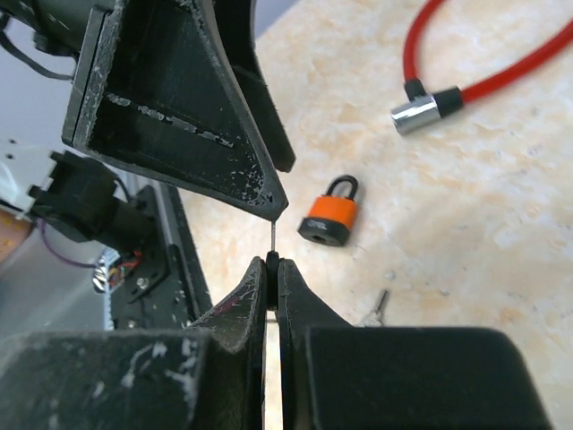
> So is the surface at [136, 95] further from the camera than 6 cm, would you say?
(A) No (B) Yes
(B) Yes
> does the surface at [9, 142] sit further than 69 cm away from the lens
(A) No (B) Yes
(A) No
> Could you figure out which of the surface at [407, 159] and the surface at [216, 28] is farther away?
(A) the surface at [407, 159] (B) the surface at [216, 28]
(A) the surface at [407, 159]
